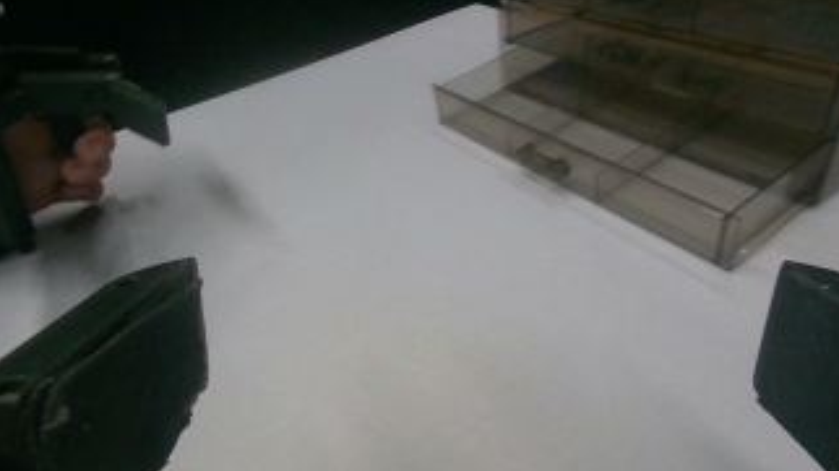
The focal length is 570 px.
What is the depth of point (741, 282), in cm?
25.0
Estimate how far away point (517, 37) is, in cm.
39.6
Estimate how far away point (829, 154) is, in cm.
26.1
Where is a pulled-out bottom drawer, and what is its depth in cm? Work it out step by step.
Pixel: (699, 170)
Edges: (440, 102), (799, 210)
Apparent size = sqrt((799 - 440)^2 + (210 - 102)^2) = 375 px
Real size ≈ 22.1 cm
Depth = focal length * real size / apparent size = 570 * 22.1 / 375 = 33.6 cm
